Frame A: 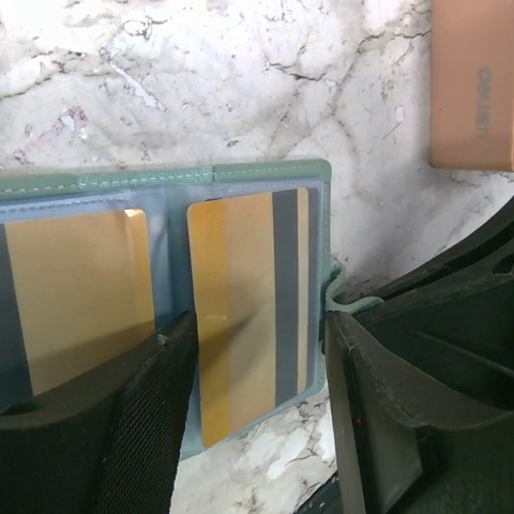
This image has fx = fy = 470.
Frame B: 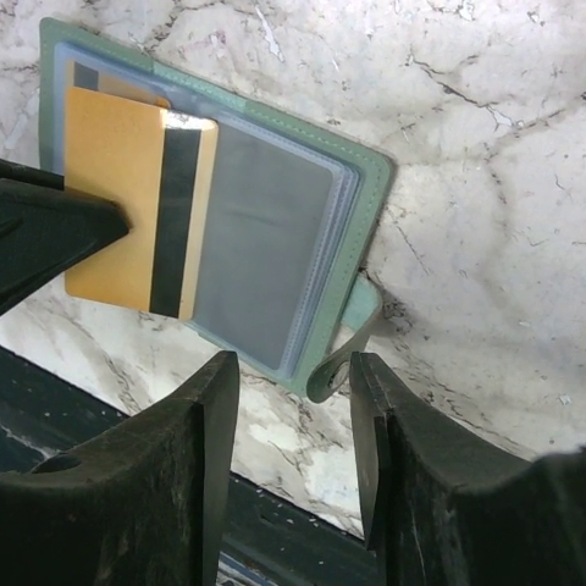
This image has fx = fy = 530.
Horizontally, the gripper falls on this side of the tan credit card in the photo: right
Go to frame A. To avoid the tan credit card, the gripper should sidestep right.
